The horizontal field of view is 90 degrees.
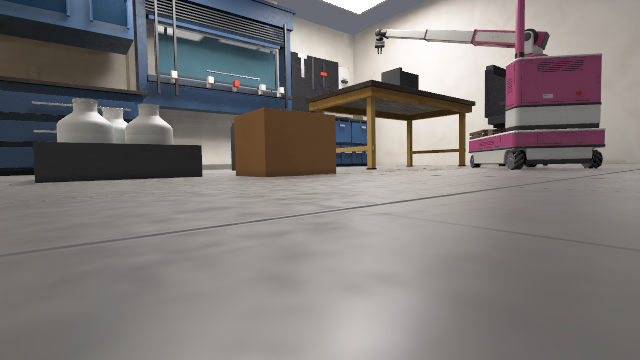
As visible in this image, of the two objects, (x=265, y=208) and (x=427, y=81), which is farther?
(x=427, y=81)

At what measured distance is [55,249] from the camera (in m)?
0.241

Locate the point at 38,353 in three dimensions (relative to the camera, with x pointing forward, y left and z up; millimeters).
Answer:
(105, 92, -57)

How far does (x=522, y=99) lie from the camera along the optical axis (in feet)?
6.576

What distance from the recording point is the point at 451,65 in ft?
18.255

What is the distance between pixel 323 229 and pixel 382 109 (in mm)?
3998

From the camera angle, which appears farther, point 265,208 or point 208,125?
point 208,125

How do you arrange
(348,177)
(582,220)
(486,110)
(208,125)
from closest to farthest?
(582,220), (348,177), (486,110), (208,125)

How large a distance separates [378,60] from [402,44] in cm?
64.2

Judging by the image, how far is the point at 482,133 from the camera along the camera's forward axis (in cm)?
256.5

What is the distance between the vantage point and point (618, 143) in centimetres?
392.3

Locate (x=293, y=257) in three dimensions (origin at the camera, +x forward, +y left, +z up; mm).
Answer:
(209, 17, -50)

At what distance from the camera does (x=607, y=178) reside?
0.990 m

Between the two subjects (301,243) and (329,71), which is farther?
(329,71)

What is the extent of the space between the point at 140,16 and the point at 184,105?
126.9 centimetres

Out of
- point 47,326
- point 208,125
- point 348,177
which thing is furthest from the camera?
point 208,125

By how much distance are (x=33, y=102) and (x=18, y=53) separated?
4.689ft

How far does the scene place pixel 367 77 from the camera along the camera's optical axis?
711.4 centimetres

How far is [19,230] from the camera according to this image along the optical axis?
31.9 centimetres

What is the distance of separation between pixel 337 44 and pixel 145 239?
24.695 feet

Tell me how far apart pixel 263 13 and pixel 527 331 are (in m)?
6.138

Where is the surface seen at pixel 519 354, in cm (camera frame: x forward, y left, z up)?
(10.0, -6.2, -5.4)

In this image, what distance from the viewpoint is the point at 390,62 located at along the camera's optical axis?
6.596 m
